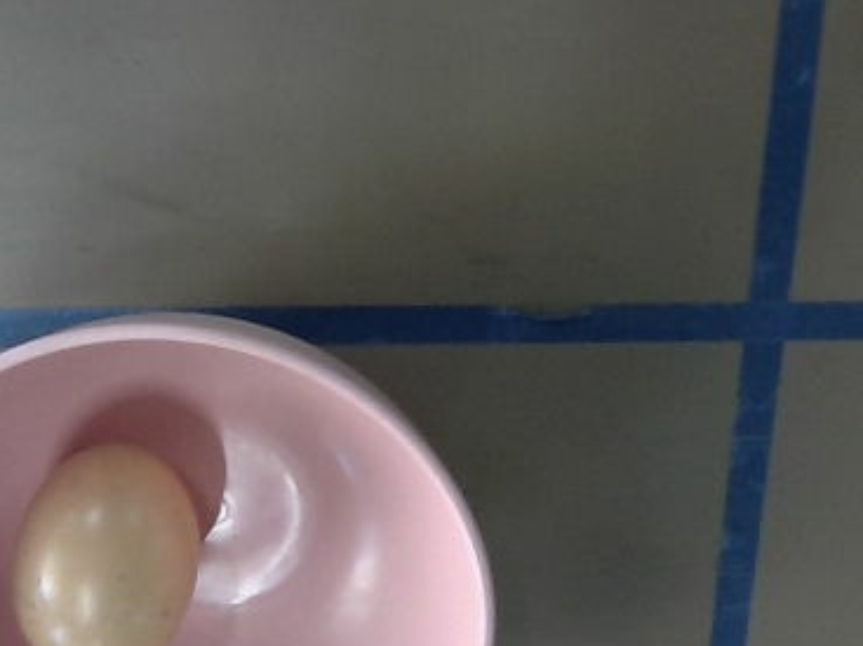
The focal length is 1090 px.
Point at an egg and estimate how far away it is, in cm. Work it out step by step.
Location: (109, 536)
Edges: (16, 548), (193, 576)
Size in the image = sqrt((193 - 16)^2 + (576 - 548)^2) = 179 px
Physical size: about 4.3 cm
Distance from the camera = focal length * physical size / size in the image = 1090 * 4.3 / 179 = 26.2 cm
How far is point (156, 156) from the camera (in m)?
0.247
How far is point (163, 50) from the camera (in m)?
0.239
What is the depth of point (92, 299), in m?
0.260
